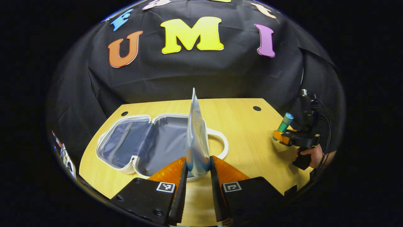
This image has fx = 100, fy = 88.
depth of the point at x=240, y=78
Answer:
0.550 m
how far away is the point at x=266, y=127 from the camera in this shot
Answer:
0.413 m
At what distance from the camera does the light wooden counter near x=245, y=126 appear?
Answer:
0.424 m
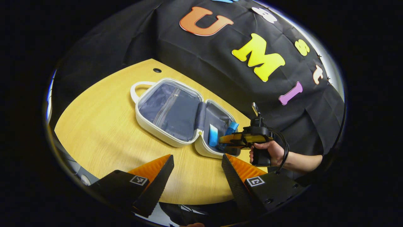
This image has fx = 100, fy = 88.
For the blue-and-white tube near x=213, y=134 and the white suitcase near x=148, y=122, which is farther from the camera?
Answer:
the blue-and-white tube
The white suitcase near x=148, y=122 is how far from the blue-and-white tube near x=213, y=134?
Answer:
0.260 m
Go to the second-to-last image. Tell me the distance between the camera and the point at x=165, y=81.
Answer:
0.551 m
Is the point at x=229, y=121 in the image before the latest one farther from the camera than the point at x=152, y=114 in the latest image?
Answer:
yes
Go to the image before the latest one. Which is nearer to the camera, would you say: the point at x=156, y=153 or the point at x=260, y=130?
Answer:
the point at x=156, y=153
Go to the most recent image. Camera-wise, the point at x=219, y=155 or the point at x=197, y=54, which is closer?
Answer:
the point at x=219, y=155
